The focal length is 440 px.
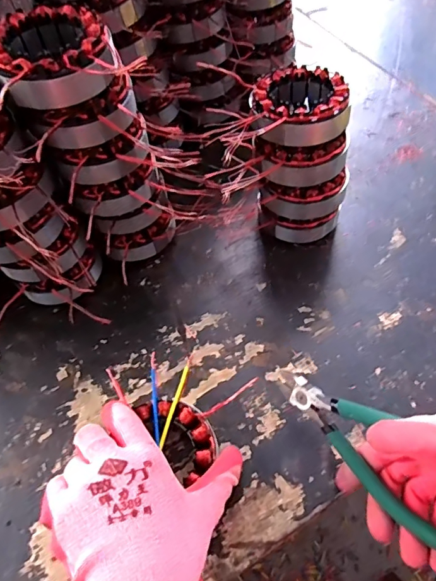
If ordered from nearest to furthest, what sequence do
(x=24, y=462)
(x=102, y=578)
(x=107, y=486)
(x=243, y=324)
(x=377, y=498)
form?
1. (x=102, y=578)
2. (x=107, y=486)
3. (x=377, y=498)
4. (x=24, y=462)
5. (x=243, y=324)

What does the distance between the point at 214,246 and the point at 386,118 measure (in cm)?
29.9

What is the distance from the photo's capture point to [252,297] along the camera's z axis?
44.3cm

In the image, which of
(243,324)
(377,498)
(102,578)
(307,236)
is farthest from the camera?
(307,236)

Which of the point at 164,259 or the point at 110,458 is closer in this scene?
the point at 110,458

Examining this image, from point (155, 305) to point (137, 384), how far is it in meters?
0.084

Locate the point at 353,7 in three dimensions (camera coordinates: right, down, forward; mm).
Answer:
(231, -481, 730)

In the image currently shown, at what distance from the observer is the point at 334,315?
0.429m

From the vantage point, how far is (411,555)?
290mm

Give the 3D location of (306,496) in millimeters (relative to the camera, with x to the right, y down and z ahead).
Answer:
(68, 158, 340)

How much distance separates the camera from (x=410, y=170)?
52.1 cm

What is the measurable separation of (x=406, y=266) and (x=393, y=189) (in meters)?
0.113

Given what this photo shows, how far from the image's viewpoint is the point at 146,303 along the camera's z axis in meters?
0.449

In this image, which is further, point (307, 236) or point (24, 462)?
point (307, 236)

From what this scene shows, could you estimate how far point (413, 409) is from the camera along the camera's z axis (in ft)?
1.205

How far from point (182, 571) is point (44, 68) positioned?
316 mm

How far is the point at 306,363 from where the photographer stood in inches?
15.75

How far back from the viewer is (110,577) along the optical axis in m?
0.232

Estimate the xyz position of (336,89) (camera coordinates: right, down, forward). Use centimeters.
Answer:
(10.3, -17.5, 37.4)

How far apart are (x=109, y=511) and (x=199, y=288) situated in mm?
243

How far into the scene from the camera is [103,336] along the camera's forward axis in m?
0.431

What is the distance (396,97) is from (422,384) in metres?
0.408

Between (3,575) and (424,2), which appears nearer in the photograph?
(3,575)
